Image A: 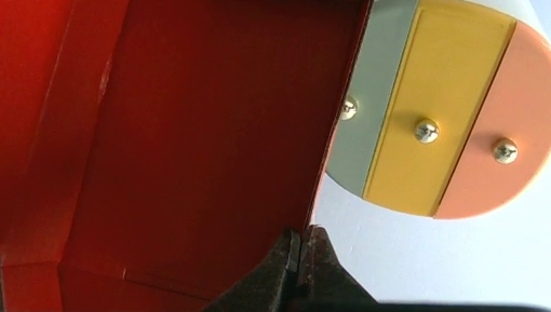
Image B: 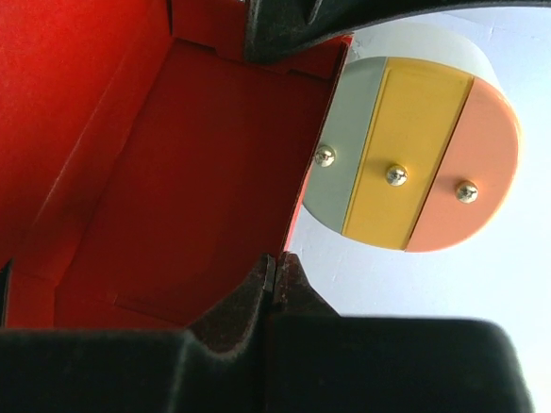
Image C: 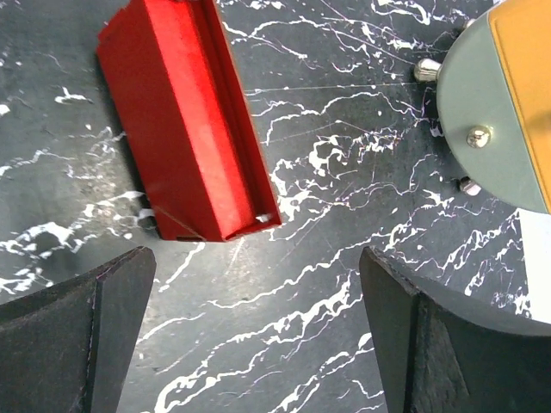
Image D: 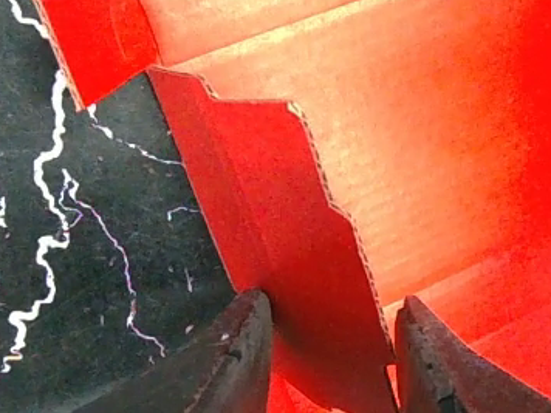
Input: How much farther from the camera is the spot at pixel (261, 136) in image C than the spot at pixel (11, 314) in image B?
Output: 16.5cm
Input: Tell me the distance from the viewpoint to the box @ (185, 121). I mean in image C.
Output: roughly 18.0cm
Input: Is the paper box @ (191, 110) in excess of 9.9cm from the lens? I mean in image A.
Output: yes
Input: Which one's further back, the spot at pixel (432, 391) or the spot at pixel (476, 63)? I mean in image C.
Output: the spot at pixel (476, 63)
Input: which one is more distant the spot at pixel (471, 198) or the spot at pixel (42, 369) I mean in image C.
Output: the spot at pixel (471, 198)
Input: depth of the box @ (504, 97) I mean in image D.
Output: roughly 16.1cm
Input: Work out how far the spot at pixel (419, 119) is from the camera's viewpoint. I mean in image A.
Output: roughly 42.4cm
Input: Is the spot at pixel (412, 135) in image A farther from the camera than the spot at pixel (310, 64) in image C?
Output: yes
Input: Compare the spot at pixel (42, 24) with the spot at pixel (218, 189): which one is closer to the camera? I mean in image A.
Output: the spot at pixel (42, 24)
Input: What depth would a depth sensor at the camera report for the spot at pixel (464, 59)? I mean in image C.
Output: roughly 35.2cm
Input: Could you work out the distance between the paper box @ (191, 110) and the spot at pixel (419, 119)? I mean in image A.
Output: roughly 31.3cm
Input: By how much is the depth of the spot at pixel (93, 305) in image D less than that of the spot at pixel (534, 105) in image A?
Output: 23.1cm
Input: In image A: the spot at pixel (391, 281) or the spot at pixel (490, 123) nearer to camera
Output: the spot at pixel (490, 123)
